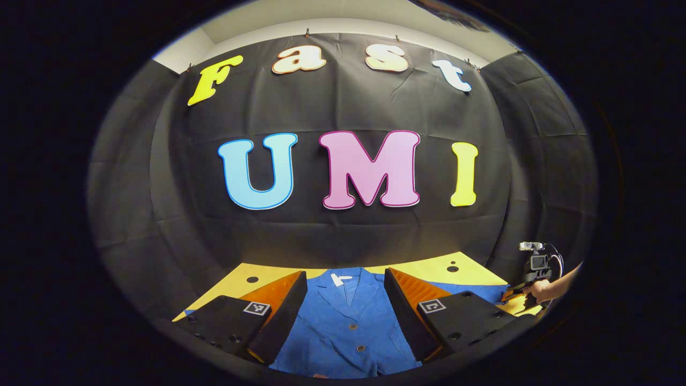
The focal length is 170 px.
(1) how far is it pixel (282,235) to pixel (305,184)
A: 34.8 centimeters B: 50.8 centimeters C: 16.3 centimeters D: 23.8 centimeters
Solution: D
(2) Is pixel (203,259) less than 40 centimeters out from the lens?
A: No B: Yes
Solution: A
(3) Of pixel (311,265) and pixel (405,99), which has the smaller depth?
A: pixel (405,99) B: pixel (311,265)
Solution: A
